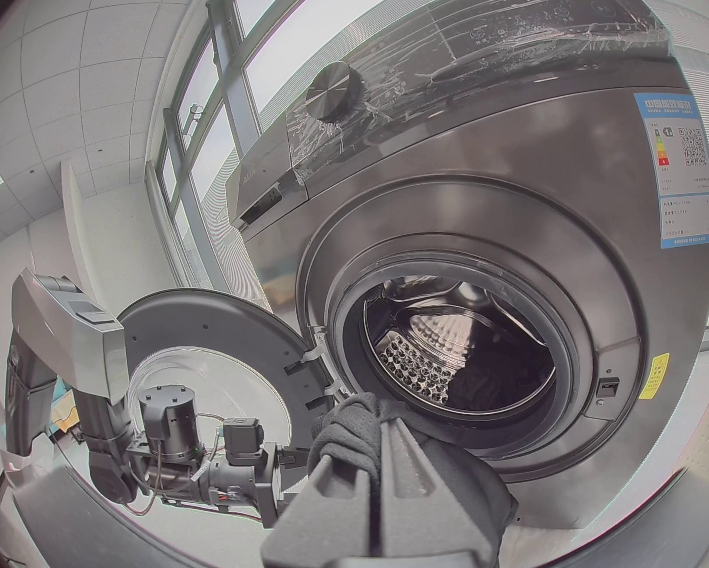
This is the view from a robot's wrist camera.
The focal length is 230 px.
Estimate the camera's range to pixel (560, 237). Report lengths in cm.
12.6 centimetres

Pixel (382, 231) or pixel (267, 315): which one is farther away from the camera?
pixel (267, 315)

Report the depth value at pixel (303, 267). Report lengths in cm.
31.1 centimetres

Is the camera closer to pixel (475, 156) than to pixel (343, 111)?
yes

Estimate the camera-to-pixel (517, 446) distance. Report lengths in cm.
20.7 centimetres

